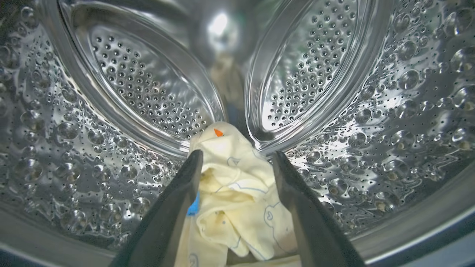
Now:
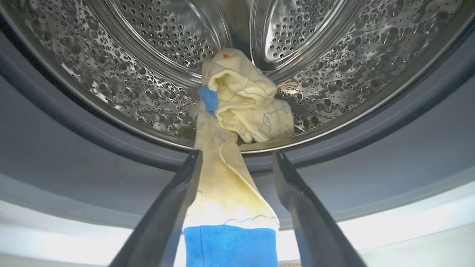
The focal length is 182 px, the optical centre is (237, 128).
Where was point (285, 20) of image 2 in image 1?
[282, 91]
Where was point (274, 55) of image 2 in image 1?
[273, 124]
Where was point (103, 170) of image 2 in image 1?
out of view
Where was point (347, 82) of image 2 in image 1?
[362, 160]
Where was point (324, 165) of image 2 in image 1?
out of view
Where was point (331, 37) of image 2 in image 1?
[334, 107]
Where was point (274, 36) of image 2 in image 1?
[271, 106]
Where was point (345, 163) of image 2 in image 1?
out of view
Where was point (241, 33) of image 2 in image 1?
[236, 102]
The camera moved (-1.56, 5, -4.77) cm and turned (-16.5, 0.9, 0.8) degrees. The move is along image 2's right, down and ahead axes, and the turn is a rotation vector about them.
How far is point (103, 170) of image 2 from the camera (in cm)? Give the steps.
Same point in image 1: out of view, so can't triangulate
Depth ≈ 12.7 cm
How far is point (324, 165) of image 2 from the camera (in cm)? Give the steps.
Same point in image 1: out of view, so can't triangulate
Depth ≈ 18.6 cm
